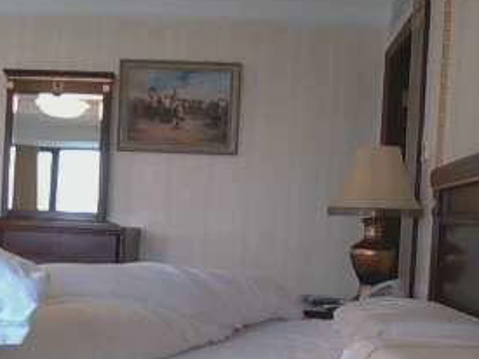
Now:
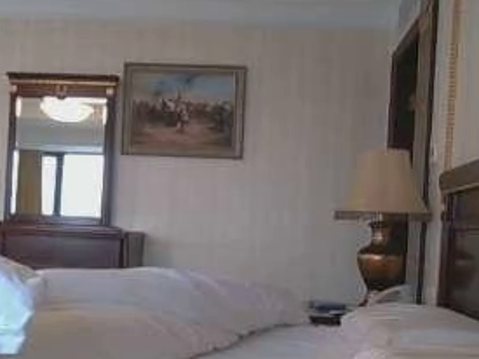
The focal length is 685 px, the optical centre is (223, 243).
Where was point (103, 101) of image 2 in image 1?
[99, 98]
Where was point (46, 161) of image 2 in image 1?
[42, 156]
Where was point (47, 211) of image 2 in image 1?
[44, 207]
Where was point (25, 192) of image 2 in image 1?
[21, 188]
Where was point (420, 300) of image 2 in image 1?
[412, 294]
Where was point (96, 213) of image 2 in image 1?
[93, 209]
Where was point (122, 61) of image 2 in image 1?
[118, 58]
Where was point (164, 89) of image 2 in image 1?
[159, 86]
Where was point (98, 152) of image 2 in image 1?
[94, 148]
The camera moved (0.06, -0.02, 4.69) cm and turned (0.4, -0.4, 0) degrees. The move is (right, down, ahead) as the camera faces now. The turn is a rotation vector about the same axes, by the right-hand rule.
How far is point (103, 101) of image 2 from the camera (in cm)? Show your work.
In image 1: (99, 98)
Lens distortion: small
Corrected for the turn = (99, 98) rotated by (-0.4, 0.4, 0) degrees = (104, 103)
Shift in y = 103 - 101 = 2 px, too small to triangulate
Estimated depth: about 440.0 cm
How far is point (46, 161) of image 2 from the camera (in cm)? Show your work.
In image 1: (42, 156)
Lens distortion: small
Corrected for the turn = (42, 156) rotated by (-0.4, 0.4, 0) degrees = (47, 161)
Shift in x = 47 - 46 = 1 px, too small to triangulate
Estimated depth: about 443.8 cm
